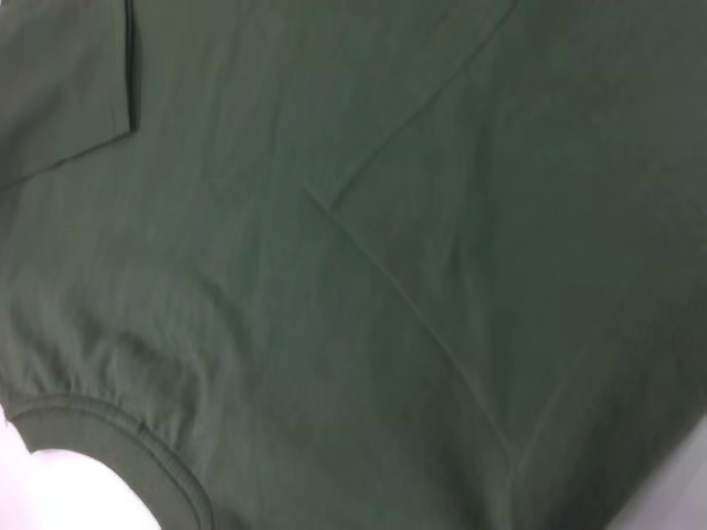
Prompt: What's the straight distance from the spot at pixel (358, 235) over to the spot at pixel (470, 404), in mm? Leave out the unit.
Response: 76

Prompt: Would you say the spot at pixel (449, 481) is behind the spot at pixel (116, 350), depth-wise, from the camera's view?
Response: no

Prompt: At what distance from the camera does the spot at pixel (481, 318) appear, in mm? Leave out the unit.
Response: 219

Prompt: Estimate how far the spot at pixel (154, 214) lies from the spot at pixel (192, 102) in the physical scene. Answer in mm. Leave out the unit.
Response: 57

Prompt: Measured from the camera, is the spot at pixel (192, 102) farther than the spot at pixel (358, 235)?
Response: yes

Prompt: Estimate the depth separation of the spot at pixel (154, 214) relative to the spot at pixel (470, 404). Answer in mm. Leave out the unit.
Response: 109

